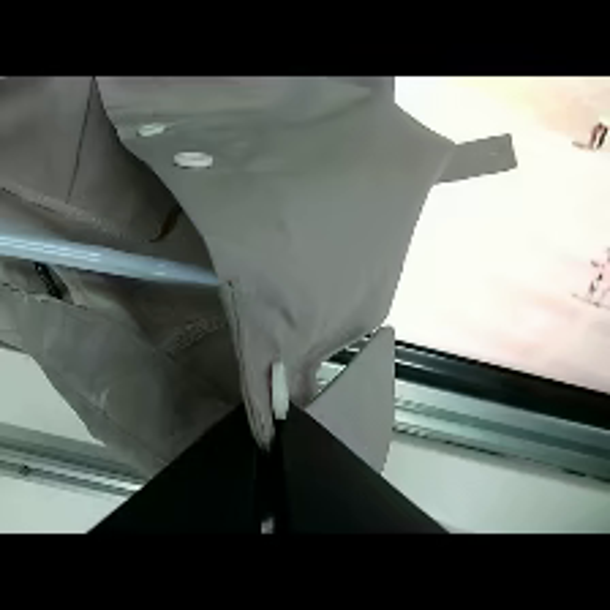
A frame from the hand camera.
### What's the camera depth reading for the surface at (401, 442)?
~45.3 cm

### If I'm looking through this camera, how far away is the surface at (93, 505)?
~48.8 cm

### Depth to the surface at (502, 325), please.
~41.7 cm

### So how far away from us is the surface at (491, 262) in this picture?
~40.1 cm

